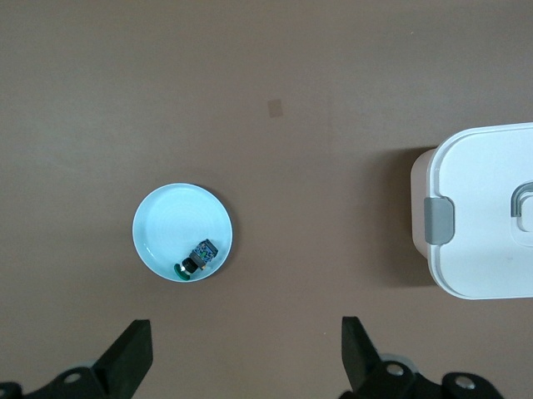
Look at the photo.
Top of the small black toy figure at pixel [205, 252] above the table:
3.3 centimeters.
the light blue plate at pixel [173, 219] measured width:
18.5 centimeters.
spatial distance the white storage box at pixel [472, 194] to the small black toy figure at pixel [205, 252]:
42.9 centimeters.
